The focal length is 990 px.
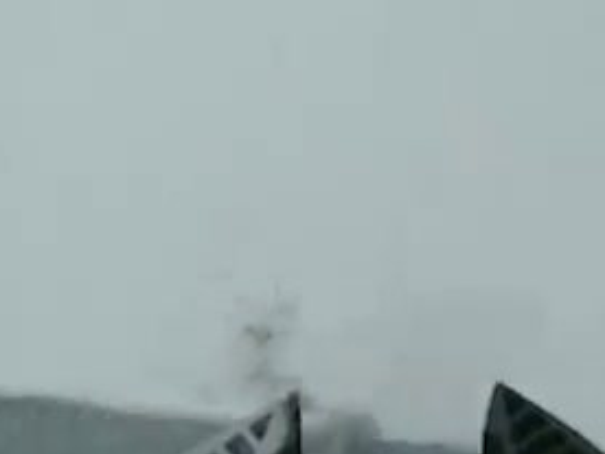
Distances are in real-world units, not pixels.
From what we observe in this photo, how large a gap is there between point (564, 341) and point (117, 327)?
233 millimetres

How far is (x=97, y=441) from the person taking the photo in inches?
18.10

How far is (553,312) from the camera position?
19.75 inches

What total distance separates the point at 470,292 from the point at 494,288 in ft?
0.041

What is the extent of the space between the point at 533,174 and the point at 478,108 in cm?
4.4

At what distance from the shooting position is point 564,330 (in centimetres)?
50.6

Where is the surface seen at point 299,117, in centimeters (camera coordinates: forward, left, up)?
(46.1, 0.1, 5.1)

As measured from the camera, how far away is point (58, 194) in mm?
486

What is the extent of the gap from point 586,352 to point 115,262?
9.76 inches

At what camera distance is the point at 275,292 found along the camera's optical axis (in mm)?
507

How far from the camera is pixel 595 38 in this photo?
0.432 meters

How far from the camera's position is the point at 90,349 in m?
0.527

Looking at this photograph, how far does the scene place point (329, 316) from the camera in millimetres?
512

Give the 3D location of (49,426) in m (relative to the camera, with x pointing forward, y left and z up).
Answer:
(0.466, 0.115, -0.091)

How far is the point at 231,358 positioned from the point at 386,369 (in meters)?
0.083

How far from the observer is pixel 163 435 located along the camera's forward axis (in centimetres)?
46.8

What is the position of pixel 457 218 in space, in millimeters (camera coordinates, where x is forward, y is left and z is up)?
(480, -76, 4)

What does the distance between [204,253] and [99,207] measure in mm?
54
